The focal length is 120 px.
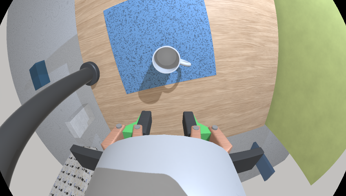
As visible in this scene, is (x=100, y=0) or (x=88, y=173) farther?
(x=88, y=173)

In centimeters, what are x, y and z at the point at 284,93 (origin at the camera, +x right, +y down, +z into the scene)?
(53.1, -2.0, 37.5)

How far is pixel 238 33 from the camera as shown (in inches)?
12.69

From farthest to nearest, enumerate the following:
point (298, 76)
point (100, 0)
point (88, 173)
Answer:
point (88, 173) → point (298, 76) → point (100, 0)

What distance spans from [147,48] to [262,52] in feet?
1.453

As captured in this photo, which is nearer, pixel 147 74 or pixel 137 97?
pixel 147 74

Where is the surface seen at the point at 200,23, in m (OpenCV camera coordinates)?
(0.088, -0.236, 0.308)

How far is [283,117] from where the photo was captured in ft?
1.261

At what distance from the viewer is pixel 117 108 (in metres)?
0.431

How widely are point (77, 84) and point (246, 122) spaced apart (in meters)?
0.710

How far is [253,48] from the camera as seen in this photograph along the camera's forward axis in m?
0.343

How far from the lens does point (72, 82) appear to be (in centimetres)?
23.2

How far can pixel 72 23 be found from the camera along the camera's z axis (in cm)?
85.0

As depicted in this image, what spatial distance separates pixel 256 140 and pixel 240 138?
543 millimetres

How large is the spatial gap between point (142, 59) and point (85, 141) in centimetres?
226.9

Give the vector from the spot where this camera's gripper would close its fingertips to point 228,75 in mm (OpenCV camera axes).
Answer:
(212, -101, 281)

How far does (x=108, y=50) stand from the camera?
33.2 centimetres

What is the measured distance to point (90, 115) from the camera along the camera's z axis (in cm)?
134.3

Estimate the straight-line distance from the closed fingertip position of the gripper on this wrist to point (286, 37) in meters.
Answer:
0.598

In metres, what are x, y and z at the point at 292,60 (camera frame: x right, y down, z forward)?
(0.507, -0.159, 0.293)

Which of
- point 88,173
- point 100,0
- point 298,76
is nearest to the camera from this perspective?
point 100,0

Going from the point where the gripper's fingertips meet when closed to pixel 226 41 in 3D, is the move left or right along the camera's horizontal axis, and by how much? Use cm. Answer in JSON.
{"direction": "right", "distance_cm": 18.6}

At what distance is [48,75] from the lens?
3.553ft

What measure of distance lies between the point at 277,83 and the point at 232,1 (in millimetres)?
436

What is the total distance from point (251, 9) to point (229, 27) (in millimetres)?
137

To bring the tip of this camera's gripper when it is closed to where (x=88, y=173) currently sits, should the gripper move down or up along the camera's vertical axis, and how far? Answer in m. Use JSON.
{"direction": "down", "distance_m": 1.260}

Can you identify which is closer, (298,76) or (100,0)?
(100,0)
